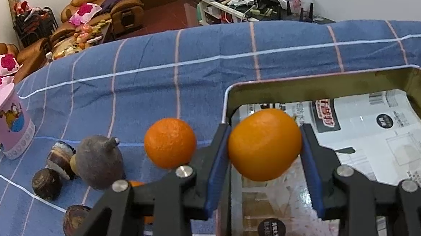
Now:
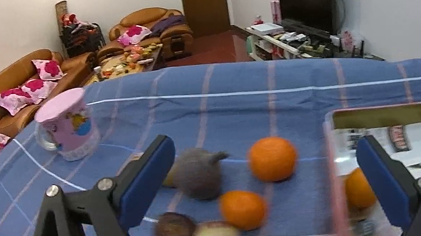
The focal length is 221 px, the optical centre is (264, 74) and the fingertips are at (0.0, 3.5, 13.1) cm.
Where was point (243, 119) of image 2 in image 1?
[149, 97]
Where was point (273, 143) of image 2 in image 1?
[168, 125]
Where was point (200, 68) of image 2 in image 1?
[113, 45]
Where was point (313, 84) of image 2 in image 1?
[221, 52]
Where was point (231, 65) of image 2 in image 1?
[141, 38]
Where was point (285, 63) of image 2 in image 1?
[193, 31]
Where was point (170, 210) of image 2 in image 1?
[82, 202]
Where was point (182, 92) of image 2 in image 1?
[95, 73]
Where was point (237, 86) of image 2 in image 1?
[145, 61]
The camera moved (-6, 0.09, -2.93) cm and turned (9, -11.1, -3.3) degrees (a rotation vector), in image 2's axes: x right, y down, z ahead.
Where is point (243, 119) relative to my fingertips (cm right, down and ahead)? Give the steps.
Match in image 1: (149, 97)
Lens distortion: too large to triangulate
Depth ~ 26.6 cm
Right of the camera = (x - centre x) * depth / focal length = (243 - 264) * 26.6 / 221 = -2.5 cm
Down from the camera = (y - centre y) * depth / focal length = (119 - 74) * 26.6 / 221 = 5.4 cm
Offset = (right, down, depth) - fingertips = (-2.5, 5.4, 26.6) - (0.0, 3.5, 13.1) = (-2.5, 1.9, 13.5) cm
If I closed now, would that point be between the fingertips? no
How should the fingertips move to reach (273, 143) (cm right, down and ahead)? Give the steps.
Match in image 1: (168, 125)
Lens distortion: too large to triangulate
Depth ~ 20.1 cm
Right of the camera ~ 0.9 cm
Down from the camera ~ 6.5 cm
Offset = (right, down, depth) - fingertips = (0.9, 6.5, 20.1) - (0.0, 3.5, 13.1) = (0.9, 3.0, 7.0) cm
If I closed now, would that point be between the fingertips? no
